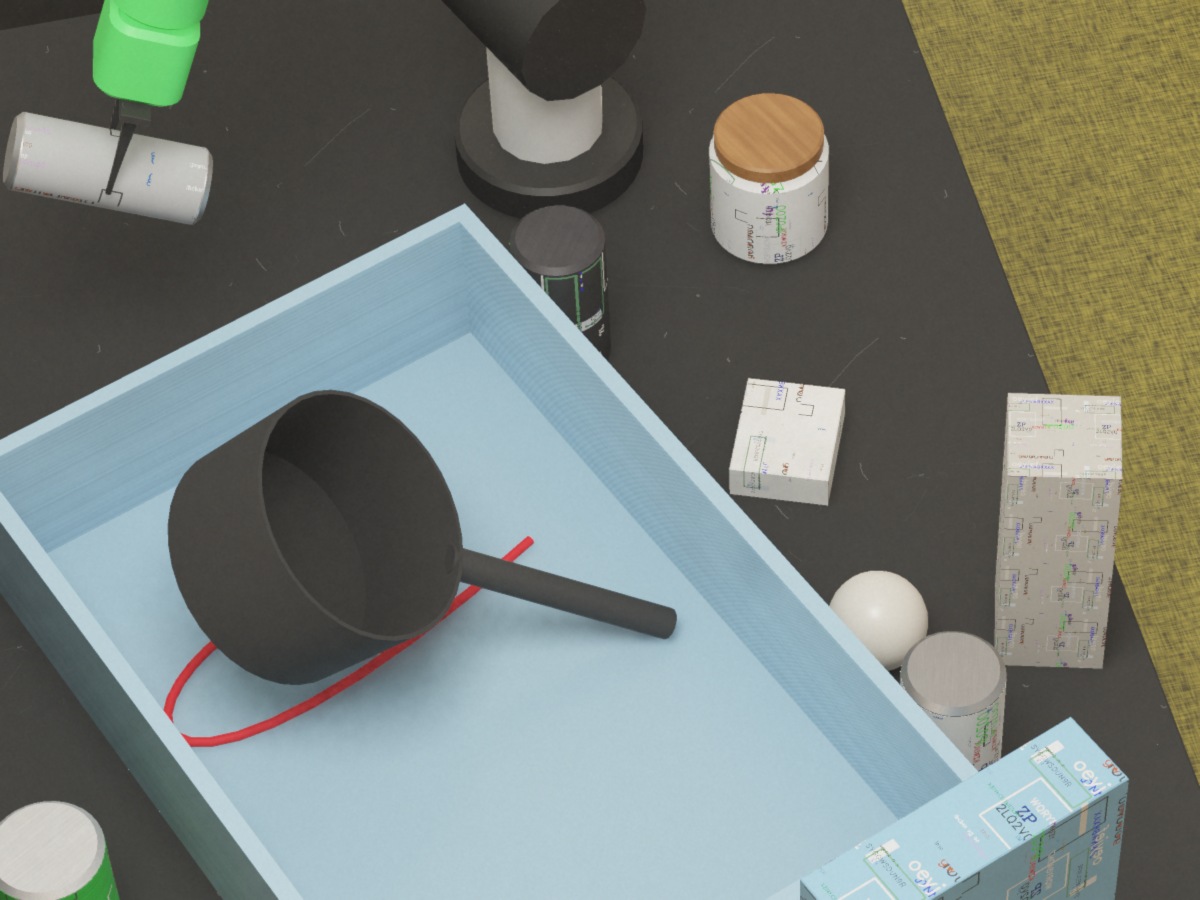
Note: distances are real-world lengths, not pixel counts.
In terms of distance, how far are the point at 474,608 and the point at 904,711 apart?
1.149 feet

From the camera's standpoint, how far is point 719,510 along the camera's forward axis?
2.504 metres

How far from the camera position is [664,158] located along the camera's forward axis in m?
2.872

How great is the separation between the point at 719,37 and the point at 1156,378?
0.870 meters

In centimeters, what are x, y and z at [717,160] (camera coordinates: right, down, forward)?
(8.4, -20.7, 275.4)

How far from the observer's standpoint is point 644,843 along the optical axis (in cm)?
248.2

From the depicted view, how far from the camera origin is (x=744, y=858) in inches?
97.30

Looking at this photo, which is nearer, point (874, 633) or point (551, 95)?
point (874, 633)

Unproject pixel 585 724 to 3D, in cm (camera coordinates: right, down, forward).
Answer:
(-1.0, 18.1, 254.3)

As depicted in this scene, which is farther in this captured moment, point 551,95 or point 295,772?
point 551,95

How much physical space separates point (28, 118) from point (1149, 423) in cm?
139.8

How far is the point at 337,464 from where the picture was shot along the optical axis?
100.02 inches

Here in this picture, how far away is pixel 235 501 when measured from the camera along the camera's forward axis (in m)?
2.404

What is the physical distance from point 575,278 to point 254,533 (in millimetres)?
367

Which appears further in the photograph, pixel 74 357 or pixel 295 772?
pixel 74 357

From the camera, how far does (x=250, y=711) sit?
2.560 meters

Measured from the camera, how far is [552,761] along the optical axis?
252.5 centimetres
